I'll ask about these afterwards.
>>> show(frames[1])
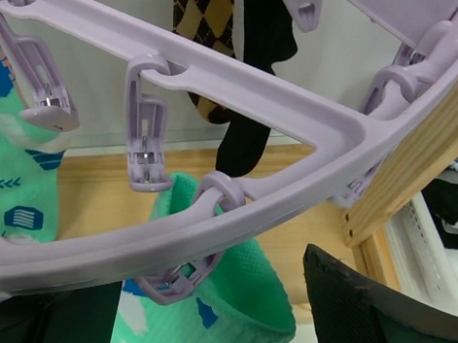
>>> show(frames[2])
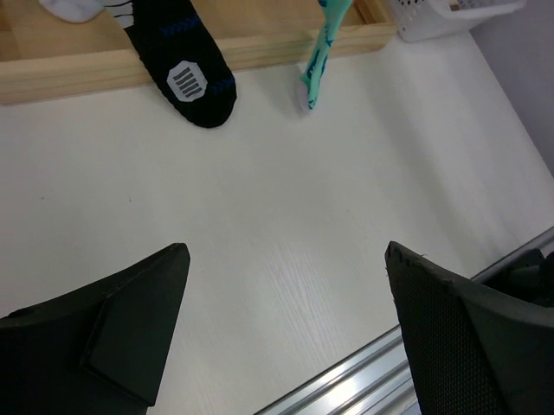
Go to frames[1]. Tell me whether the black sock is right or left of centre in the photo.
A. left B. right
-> B. right
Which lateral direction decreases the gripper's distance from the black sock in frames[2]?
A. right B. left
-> B. left
